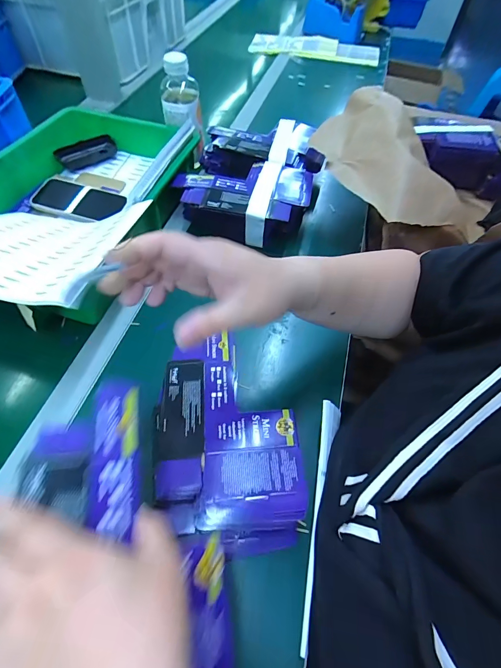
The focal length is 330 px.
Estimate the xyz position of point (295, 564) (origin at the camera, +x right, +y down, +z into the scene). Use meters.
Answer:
(0.042, 0.218, 0.316)

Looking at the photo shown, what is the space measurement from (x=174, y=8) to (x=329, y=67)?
51.4cm

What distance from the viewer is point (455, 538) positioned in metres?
0.19

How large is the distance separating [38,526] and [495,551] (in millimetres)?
252

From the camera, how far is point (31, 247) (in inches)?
17.24

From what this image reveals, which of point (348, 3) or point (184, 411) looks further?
point (348, 3)

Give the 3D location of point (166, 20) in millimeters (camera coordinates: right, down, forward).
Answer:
(-257, -961, 1024)

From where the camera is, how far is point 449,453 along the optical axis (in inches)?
8.90

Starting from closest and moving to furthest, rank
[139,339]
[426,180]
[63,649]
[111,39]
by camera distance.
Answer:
[63,649], [139,339], [426,180], [111,39]

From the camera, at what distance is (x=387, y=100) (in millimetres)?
577

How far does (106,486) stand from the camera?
23.9 centimetres

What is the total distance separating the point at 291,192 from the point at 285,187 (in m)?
0.01

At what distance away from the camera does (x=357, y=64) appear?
107.5 centimetres

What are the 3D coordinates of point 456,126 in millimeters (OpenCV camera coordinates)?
(365, -367, 591)

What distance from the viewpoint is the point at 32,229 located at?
0.48m

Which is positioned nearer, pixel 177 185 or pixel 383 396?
pixel 383 396

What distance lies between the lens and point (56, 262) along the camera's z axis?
40.9cm

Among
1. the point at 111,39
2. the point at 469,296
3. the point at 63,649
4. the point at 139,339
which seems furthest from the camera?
the point at 111,39

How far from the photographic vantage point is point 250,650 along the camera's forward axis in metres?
0.27

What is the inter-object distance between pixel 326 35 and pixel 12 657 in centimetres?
160.4

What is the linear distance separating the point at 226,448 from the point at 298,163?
509mm

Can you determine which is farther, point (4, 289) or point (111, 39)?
point (111, 39)

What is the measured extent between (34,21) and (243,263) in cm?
101.9
